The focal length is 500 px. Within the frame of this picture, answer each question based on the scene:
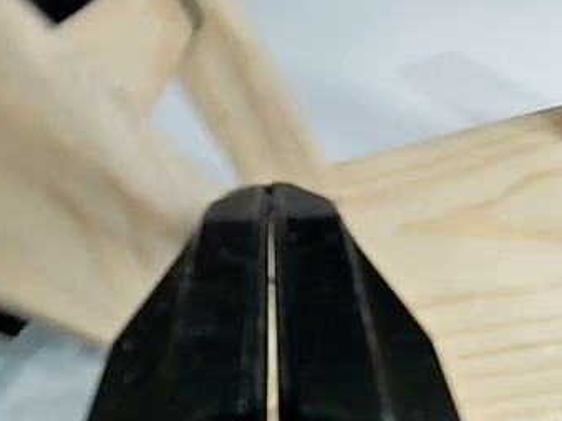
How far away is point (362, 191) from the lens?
0.246m

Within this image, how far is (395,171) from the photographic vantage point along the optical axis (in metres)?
0.251

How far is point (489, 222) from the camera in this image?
21.4cm

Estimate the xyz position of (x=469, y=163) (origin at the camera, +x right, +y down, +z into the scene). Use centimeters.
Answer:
(8.9, -2.3, 24.2)

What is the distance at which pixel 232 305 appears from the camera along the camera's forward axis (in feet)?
0.206

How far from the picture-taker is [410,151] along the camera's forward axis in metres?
0.259

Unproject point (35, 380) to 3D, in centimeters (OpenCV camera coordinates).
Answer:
(-11.2, 7.7, 22.7)

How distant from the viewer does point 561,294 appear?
0.183 m

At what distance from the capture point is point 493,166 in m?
0.236

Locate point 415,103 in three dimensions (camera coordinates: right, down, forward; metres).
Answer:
(0.081, -0.065, 0.308)

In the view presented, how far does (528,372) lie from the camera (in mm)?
168

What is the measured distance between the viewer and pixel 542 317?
0.179 meters
